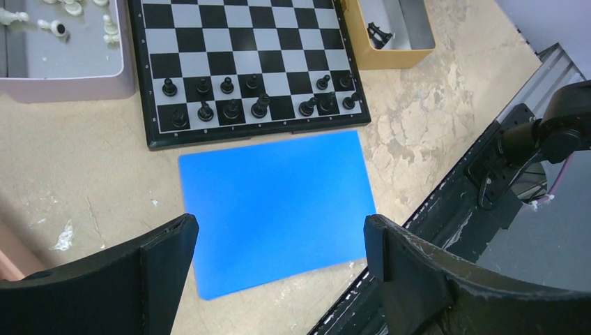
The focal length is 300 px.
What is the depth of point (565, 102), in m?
0.376
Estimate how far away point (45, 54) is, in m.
0.318
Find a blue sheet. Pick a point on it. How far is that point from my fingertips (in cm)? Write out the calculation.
Where the fingertips would meet: at (284, 221), depth ~ 14.8 cm
Blue sheet: at (279, 199), depth ~ 35.8 cm
Ahead = object depth - fingertip depth = 35.8 - 14.8 = 21.0 cm
Right of the fingertips ~ -1.6 cm
Down from the fingertips ~ 0.9 cm
Straight-line distance = sqrt(ahead**2 + right**2 + down**2) = sqrt(21.0**2 + (-1.6)**2 + 0.9**2) = 21.1 cm
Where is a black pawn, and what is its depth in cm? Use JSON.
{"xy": [169, 87], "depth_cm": 33.0}
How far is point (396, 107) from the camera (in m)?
0.449
